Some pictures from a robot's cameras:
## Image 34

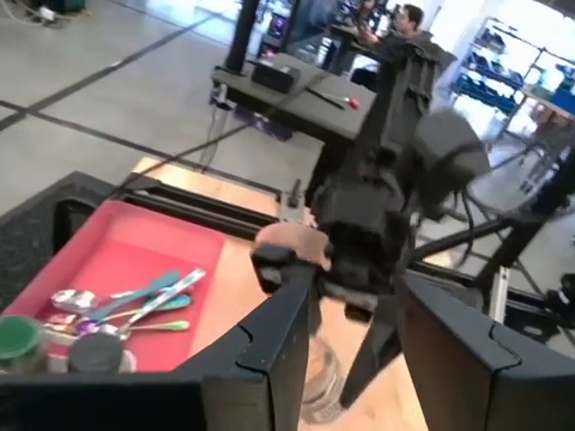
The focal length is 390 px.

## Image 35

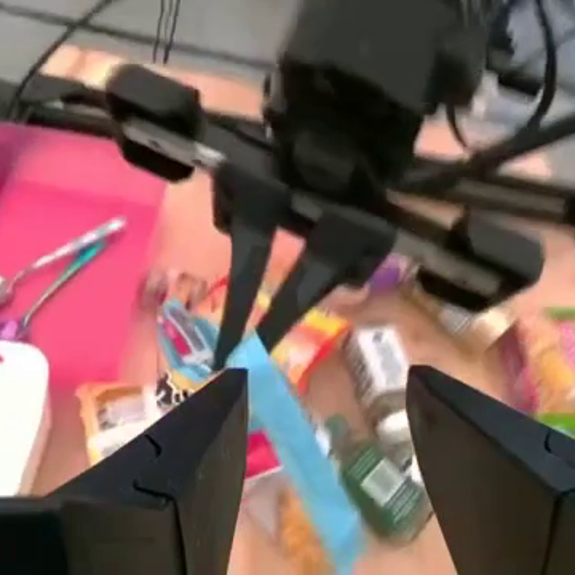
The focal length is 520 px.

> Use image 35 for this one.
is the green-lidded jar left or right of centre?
Right
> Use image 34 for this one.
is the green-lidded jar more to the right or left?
Left
